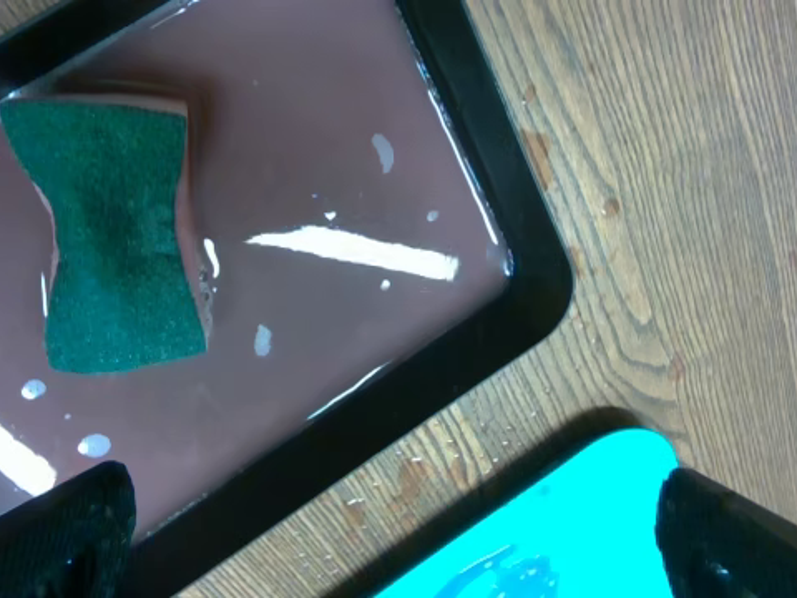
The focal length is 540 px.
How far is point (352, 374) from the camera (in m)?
0.251
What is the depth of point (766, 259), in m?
0.318
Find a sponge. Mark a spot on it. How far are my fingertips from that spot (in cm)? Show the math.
Where the fingertips would meet: pixel (390, 492), depth ≈ 9.5 cm
Sponge: pixel (100, 150), depth ≈ 16.7 cm
Ahead = object depth - fingertip depth = 16.7 - 9.5 = 7.2 cm
Right of the fingertips ≈ -9.1 cm
Down from the fingertips ≈ -8.1 cm
Straight-line distance = √(ahead² + right² + down²) = √(7.2² + (-9.1)² + (-8.1)²) = 14.2 cm
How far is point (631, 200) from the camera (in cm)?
27.3
